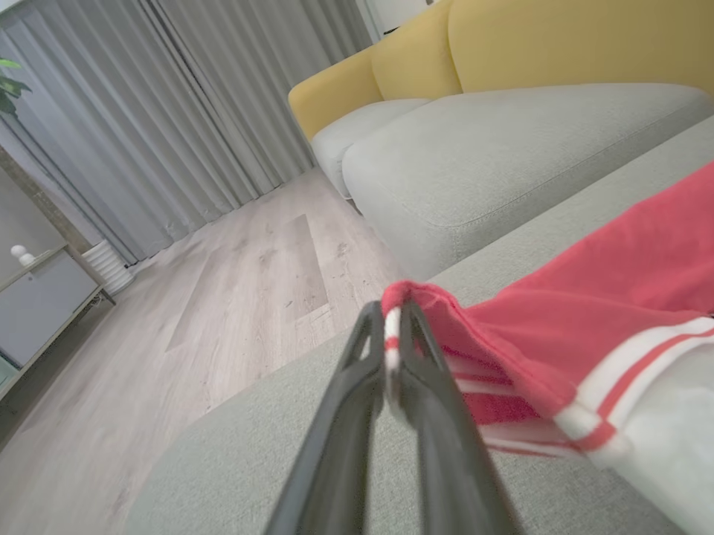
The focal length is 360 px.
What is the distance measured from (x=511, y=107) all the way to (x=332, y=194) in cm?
162.7

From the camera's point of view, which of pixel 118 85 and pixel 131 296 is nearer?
pixel 131 296

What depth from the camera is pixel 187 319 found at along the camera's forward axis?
5.649 ft

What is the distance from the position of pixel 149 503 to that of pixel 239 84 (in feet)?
11.46

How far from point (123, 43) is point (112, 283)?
1.89 meters

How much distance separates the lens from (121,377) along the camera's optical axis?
152.6cm

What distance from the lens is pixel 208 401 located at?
42.91 inches

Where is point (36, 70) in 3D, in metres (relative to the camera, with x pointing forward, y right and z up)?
(2.939, -2.478, 1.523)

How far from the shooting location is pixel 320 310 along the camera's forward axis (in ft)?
4.03

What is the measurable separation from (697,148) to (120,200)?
3.91m

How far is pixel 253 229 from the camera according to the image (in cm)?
259.5

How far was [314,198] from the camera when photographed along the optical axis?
2.52m

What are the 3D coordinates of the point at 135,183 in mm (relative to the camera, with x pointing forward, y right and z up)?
(3349, -1932, 732)

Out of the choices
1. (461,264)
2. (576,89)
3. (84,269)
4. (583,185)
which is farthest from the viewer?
(84,269)

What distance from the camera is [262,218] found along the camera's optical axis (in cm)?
273.8

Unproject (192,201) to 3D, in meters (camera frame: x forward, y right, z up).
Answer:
(3.487, -1.504, 0.602)

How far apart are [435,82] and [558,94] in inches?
40.30

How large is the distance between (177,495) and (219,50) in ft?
11.70

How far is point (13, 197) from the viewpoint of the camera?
2.69 metres

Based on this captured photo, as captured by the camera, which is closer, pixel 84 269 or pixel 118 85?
pixel 84 269

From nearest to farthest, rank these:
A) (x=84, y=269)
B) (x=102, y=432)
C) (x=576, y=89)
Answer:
(x=576, y=89)
(x=102, y=432)
(x=84, y=269)

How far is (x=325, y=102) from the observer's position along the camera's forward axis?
257.3cm

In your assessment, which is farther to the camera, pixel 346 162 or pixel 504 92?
pixel 346 162
